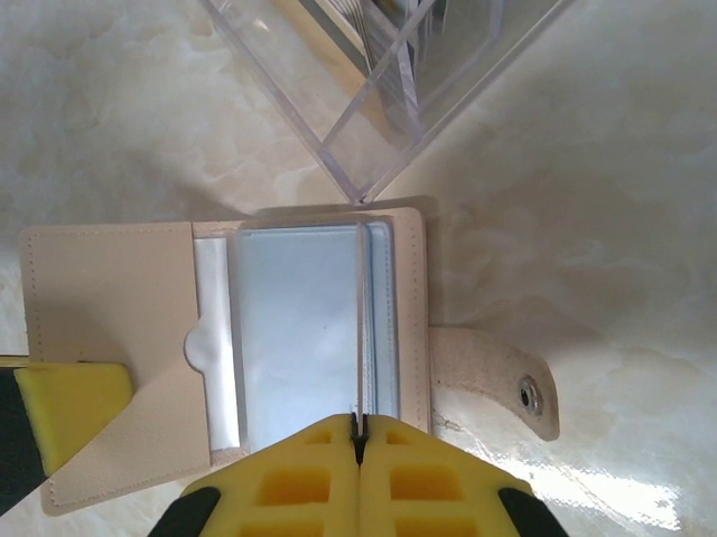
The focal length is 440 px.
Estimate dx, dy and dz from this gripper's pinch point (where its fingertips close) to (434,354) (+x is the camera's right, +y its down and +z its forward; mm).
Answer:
(26, -7, 60)

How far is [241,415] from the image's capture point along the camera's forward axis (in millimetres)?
183

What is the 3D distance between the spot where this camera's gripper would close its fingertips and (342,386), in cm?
6.8

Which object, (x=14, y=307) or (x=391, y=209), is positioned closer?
(x=391, y=209)

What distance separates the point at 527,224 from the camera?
0.136 metres

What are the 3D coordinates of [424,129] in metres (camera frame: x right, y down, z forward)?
(0.022, -0.049, 0.149)

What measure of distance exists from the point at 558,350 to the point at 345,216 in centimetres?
8.5

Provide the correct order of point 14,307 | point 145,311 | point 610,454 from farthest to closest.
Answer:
1. point 14,307
2. point 145,311
3. point 610,454

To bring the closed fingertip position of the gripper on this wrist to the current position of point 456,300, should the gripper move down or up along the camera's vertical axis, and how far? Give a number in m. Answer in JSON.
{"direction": "up", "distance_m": 0.026}

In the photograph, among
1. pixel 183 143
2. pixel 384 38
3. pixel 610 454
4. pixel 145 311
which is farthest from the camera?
pixel 183 143

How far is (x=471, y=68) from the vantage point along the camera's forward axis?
0.459 feet

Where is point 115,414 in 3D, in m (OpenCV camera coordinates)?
(-0.089, 0.052, 0.161)

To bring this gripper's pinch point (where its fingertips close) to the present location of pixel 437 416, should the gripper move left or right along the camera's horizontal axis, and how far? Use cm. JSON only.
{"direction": "right", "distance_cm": 2.7}

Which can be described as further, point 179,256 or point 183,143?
point 183,143

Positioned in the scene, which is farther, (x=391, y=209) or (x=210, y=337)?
(x=210, y=337)

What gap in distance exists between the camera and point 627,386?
127 mm

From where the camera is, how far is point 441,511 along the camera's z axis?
58mm

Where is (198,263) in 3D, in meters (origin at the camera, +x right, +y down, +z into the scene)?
(-0.066, -0.004, 0.183)

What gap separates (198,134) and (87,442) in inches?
5.15

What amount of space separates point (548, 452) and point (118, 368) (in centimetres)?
15.5

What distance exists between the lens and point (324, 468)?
0.069 meters

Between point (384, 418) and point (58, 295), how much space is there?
0.453 ft

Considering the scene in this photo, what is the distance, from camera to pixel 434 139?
147 mm

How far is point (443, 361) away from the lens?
15.2 centimetres

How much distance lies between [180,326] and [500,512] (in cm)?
15.3

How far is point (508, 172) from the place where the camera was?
137 millimetres

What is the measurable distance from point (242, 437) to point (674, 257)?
16.7 centimetres
